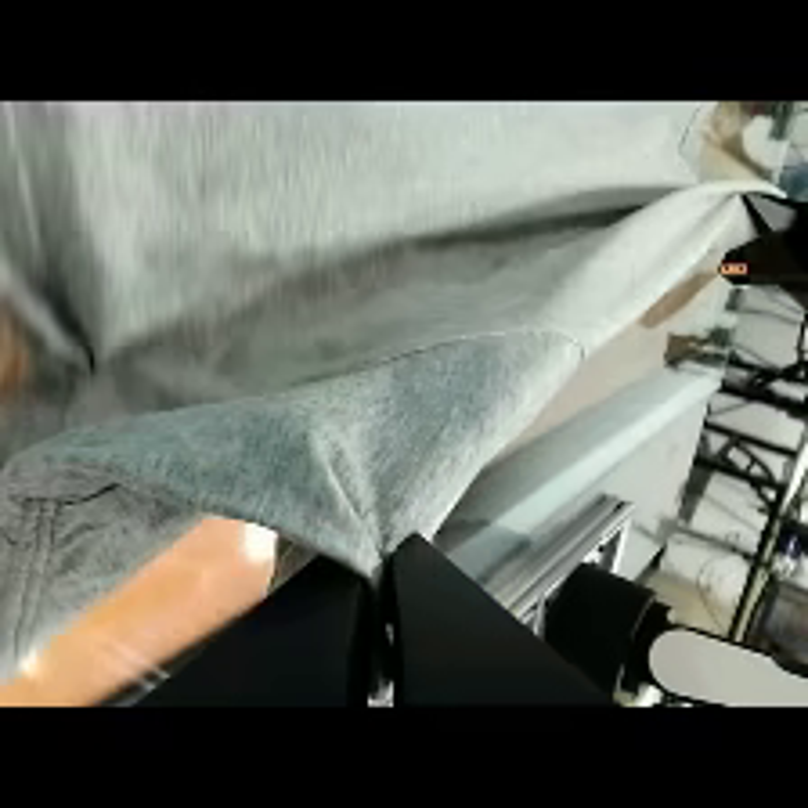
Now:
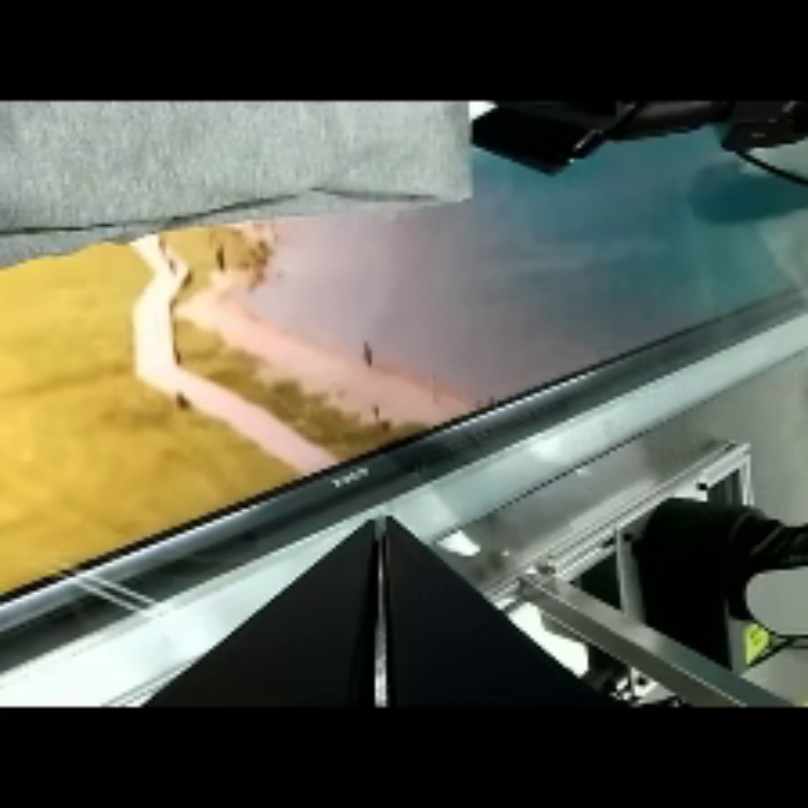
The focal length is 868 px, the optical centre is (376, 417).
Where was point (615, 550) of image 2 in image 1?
[534, 615]
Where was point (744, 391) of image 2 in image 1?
[640, 453]
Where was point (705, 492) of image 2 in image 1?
[600, 552]
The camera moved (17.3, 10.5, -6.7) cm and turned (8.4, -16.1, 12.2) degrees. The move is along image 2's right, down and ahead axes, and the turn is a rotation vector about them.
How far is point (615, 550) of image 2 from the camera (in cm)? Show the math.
Same point in image 1: (534, 615)
Lens distortion: small
Without the rotation = (534, 615) rotated by (-8.4, 16.1, -12.2) degrees = (882, 711)
Parallax in x = 882 − 615 = 267 px
Pixels from centre = 882 − 376 = 506 px
Depth = (focal length × move right − pixels from centre × move ahead) ÷ parallax = (868 × 17.3 − 506 × (-6.7)) ÷ 267 = (15016.4 − (-3390.2)) ÷ 267 = 18406.6 ÷ 267 = 68.9 cm
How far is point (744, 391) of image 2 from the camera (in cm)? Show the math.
Same point in image 1: (640, 453)
Lens distortion: small
Without the rotation = (640, 453) rotated by (-8.4, 16.1, -12.2) degrees = (961, 502)
Parallax in x = 961 − 744 = 217 px
Pixels from centre = 961 − 376 = 585 px
Depth = (focal length × move right − pixels from centre × move ahead) ÷ parallax = (868 × 17.3 − 585 × (-6.7)) ÷ 217 = (15016.4 − (-3919.5)) ÷ 217 = 18935.9 ÷ 217 = 87.3 cm
